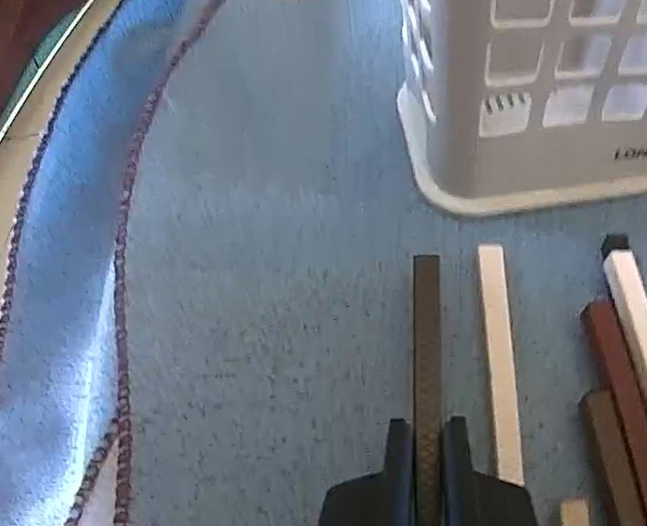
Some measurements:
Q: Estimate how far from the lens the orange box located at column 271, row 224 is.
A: not in the image
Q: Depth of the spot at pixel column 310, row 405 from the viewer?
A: 13.3 cm
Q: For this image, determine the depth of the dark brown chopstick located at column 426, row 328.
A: 14.1 cm
